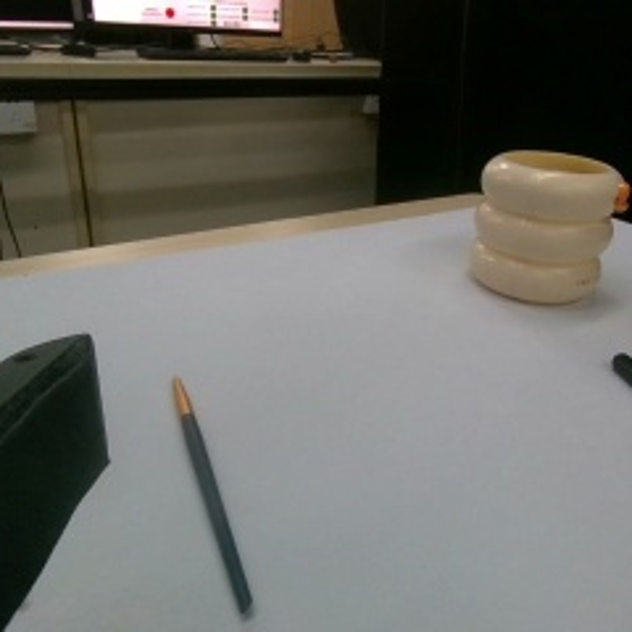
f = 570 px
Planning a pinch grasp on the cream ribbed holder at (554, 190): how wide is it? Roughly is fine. 10 cm
